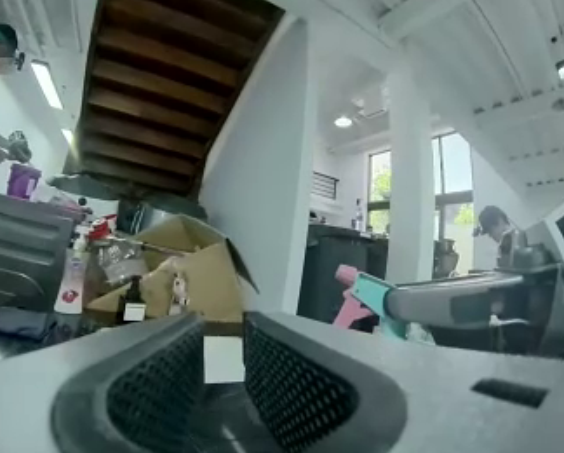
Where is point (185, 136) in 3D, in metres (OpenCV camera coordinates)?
(-0.906, -0.854, 2.281)

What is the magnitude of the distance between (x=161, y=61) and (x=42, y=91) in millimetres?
2337

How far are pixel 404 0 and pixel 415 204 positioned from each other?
142.7cm

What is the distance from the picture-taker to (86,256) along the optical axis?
24.37 inches

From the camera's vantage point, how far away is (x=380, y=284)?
21.4 centimetres

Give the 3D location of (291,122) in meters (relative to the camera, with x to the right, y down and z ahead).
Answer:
(0.073, -0.615, 1.509)

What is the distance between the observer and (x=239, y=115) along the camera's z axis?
2.25 meters

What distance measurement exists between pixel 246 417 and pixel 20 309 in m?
0.59

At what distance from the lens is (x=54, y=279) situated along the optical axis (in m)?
0.69

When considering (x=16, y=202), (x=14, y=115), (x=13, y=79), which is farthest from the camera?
(x=14, y=115)

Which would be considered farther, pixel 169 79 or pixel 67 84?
pixel 67 84

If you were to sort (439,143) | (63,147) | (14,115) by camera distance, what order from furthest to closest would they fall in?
(439,143) → (63,147) → (14,115)

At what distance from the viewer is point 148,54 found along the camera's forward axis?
1.46m

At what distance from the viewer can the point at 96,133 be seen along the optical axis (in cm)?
193.5

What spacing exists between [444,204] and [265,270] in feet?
21.20

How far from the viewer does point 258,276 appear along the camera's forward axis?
1.54m

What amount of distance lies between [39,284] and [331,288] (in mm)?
1406

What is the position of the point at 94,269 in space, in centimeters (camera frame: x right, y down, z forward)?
(-70.7, 18.9, 85.4)

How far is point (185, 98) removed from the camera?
6.042 feet

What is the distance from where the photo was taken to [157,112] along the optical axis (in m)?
1.91

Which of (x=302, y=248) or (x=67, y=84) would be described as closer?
(x=302, y=248)

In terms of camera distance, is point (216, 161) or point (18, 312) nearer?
point (18, 312)

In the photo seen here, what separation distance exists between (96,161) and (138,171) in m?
0.44
